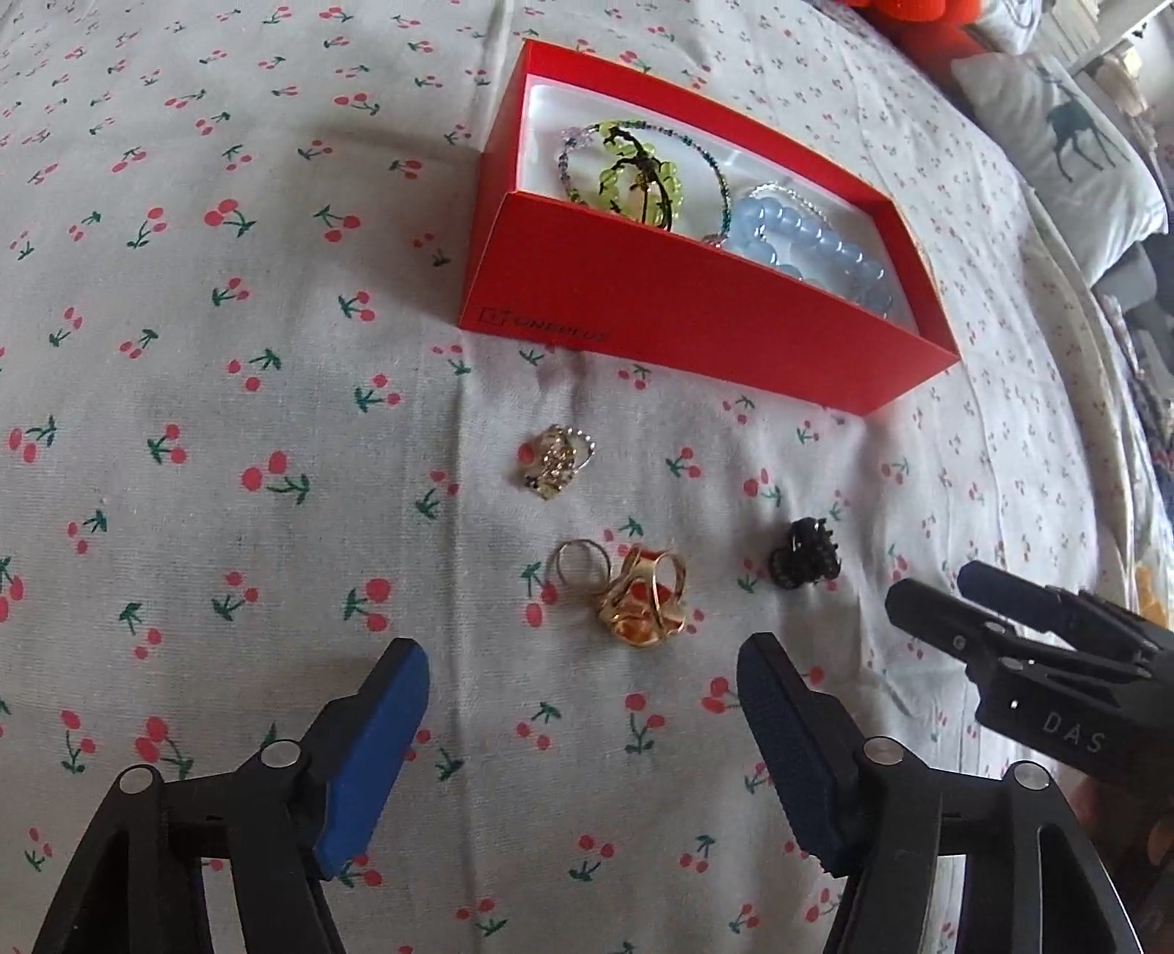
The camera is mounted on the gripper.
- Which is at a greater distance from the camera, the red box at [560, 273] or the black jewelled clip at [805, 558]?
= black jewelled clip
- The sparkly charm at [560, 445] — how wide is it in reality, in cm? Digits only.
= 1.5
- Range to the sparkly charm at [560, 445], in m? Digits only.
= 0.157
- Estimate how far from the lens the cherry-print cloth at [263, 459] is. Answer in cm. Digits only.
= 12.0
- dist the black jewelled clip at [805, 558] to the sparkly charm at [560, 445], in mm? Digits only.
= 89
